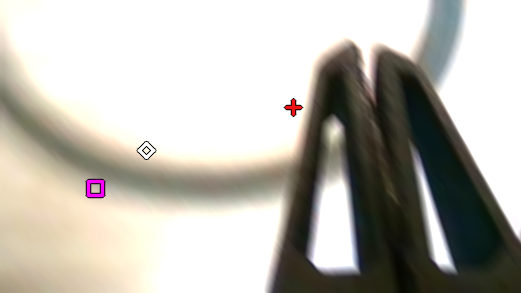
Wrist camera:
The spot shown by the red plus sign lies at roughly 0.38m from the camera.
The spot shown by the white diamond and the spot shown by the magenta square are 0.05m apart.
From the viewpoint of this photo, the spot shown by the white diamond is 0.39m away.
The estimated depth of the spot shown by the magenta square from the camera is 0.41m.
